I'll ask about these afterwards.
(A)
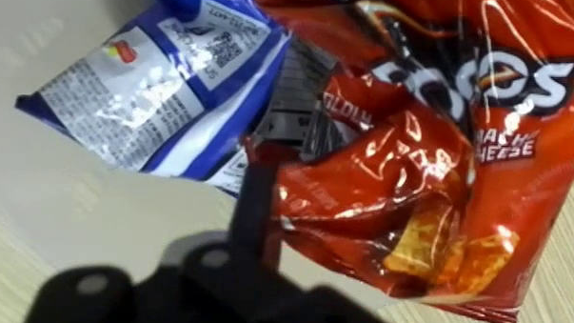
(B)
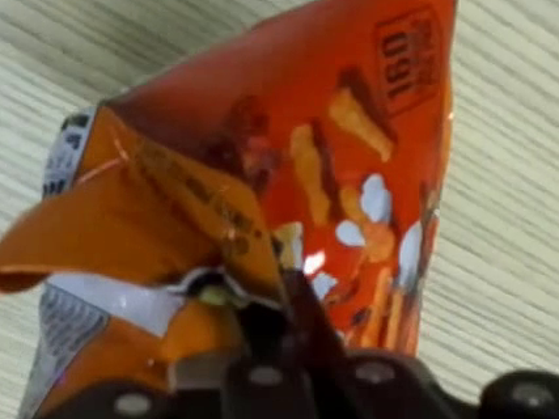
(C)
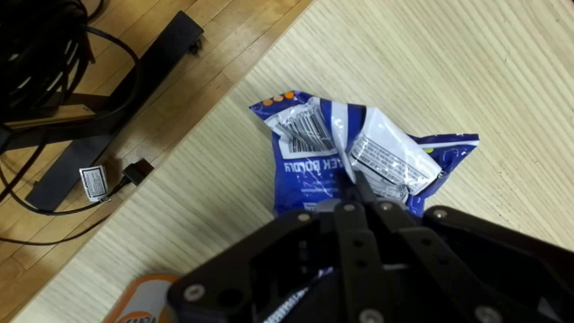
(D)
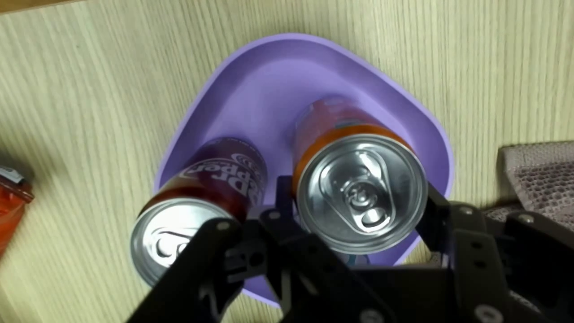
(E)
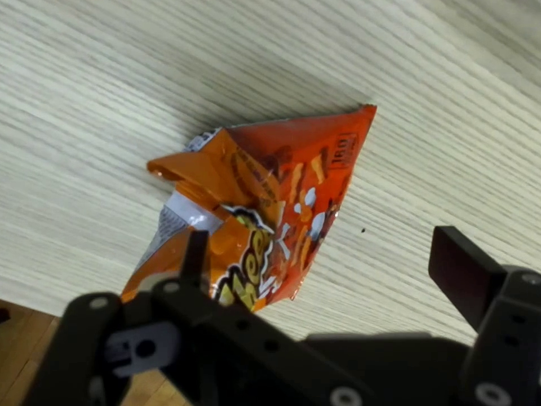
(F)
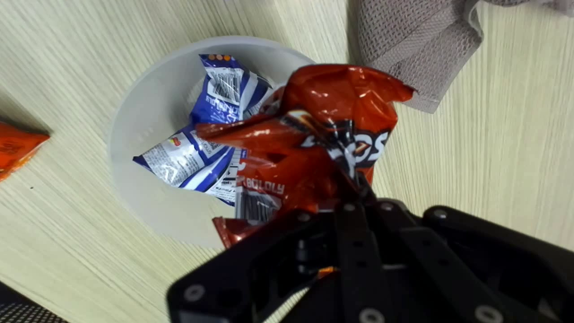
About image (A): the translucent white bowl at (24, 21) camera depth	0.248 m
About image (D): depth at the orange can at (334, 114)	0.175 m
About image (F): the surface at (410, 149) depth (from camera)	0.405 m
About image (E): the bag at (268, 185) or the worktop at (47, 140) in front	the bag
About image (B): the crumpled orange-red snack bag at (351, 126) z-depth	0.160 m
